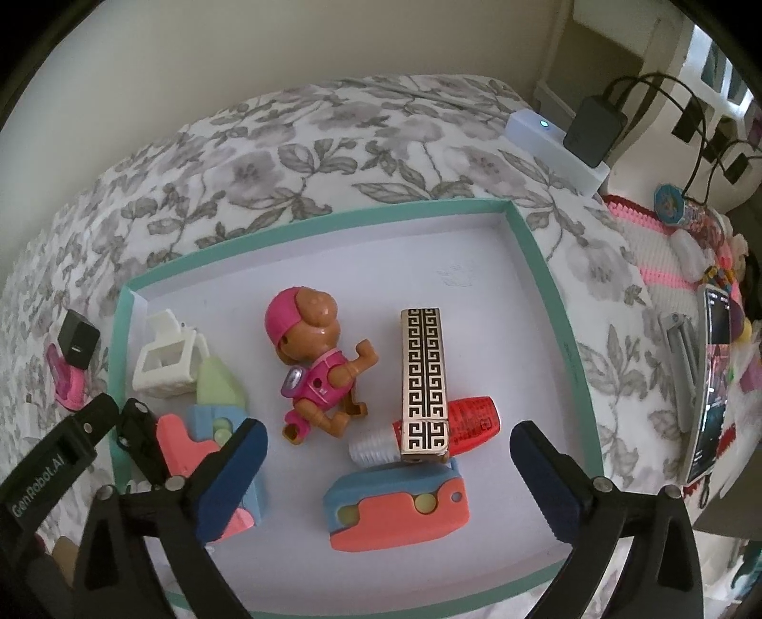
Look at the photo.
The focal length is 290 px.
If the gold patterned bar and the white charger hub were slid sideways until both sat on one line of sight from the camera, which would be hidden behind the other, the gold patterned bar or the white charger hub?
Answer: The white charger hub
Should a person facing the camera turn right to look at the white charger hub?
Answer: No
